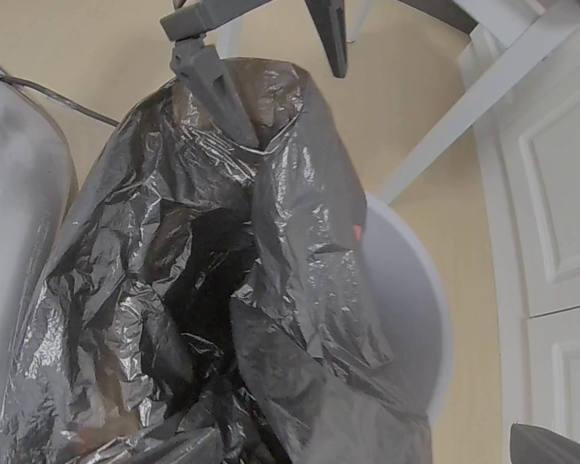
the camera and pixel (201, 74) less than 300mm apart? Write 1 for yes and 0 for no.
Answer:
1
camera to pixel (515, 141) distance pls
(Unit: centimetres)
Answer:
around 52.3cm
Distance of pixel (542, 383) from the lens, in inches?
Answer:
around 13.7in
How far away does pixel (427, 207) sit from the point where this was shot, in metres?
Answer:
around 0.562m
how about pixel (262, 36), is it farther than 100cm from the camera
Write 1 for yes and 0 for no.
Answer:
0
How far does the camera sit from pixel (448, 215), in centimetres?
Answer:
around 56.7cm
